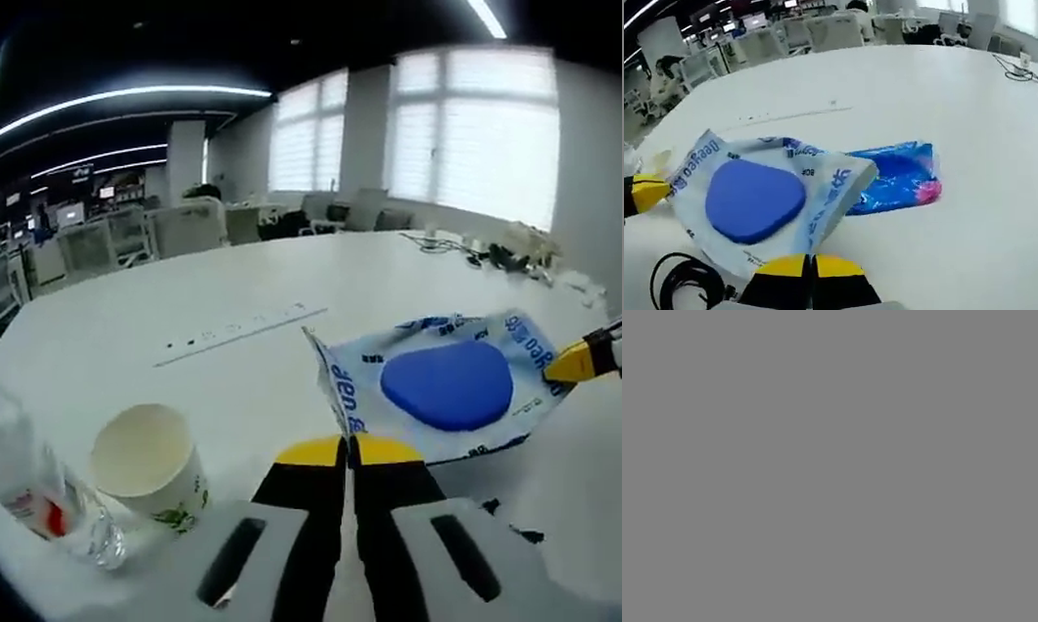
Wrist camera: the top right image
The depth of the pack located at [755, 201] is 155 millimeters.
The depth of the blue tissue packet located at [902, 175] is 257 millimeters.
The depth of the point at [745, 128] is 433 millimeters.
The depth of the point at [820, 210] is 131 millimeters.
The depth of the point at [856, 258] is 195 millimeters.
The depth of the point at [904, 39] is 2125 millimeters.
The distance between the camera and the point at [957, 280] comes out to 154 millimeters.
